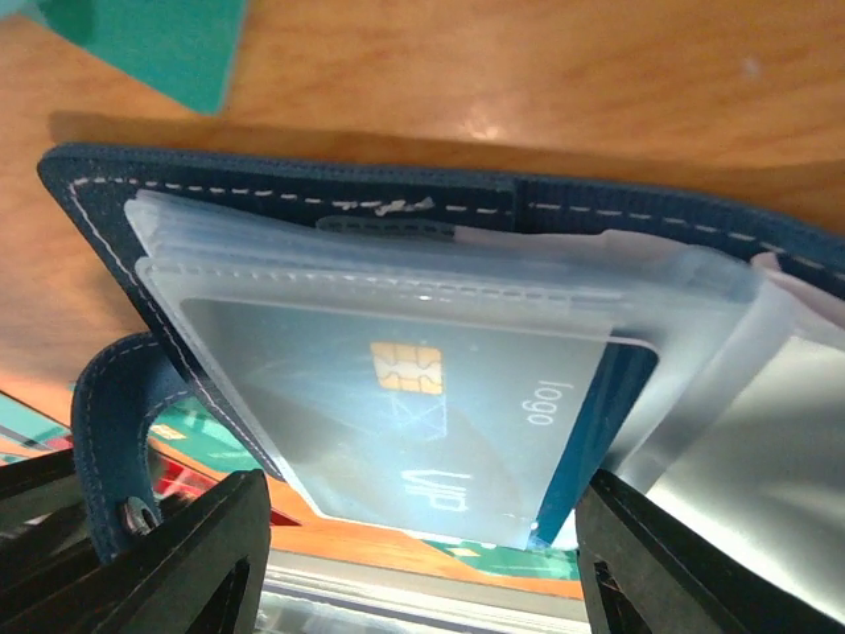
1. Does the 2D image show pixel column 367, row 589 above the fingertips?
no
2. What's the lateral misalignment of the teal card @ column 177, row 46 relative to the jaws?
left: 0.9 inches
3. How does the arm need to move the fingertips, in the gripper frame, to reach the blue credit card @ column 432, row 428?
right: 0.1 inches; up: 0.9 inches; back: 0.4 inches
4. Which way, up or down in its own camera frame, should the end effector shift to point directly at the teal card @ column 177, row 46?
up
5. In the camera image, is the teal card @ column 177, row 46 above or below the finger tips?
above
